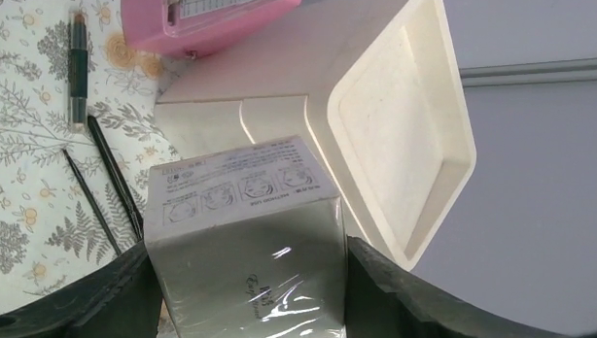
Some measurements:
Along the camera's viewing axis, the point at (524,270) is 27.4 inches out.
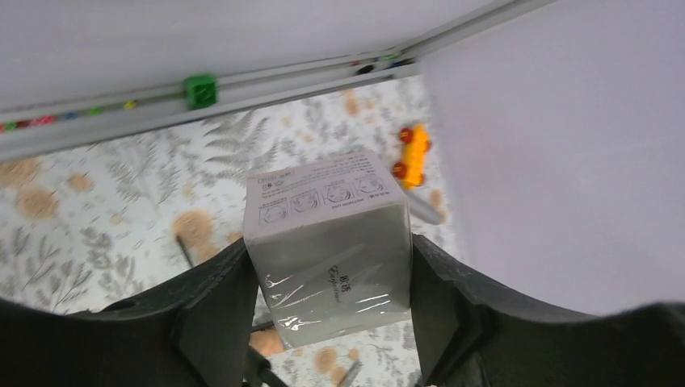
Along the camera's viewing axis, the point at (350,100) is 21.8 inches out.
